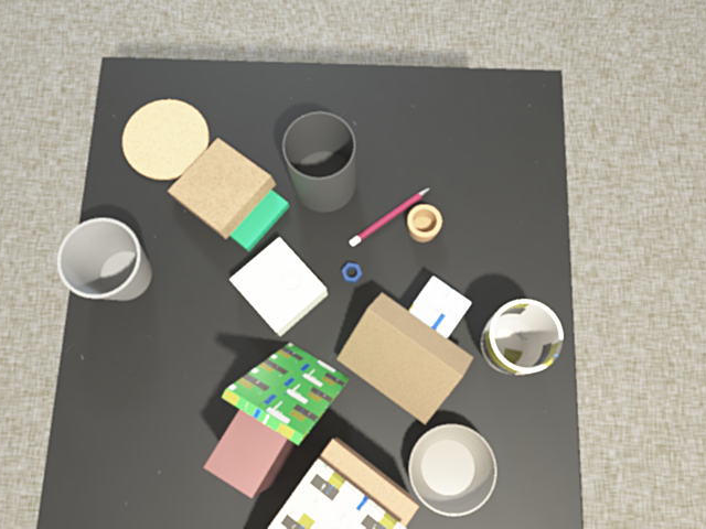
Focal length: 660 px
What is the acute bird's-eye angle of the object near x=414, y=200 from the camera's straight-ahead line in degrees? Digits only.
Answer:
57
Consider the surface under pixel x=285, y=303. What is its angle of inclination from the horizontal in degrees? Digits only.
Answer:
0
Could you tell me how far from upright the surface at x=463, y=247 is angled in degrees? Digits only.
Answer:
90
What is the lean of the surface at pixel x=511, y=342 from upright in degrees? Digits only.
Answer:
90
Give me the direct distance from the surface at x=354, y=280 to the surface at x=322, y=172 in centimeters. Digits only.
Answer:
13
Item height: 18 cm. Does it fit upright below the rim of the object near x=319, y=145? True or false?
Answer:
False.
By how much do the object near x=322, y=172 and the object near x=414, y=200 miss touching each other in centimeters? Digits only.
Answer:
4
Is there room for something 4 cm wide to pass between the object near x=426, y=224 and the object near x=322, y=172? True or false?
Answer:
True.
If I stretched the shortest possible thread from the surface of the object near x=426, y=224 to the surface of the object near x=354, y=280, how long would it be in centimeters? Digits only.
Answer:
7
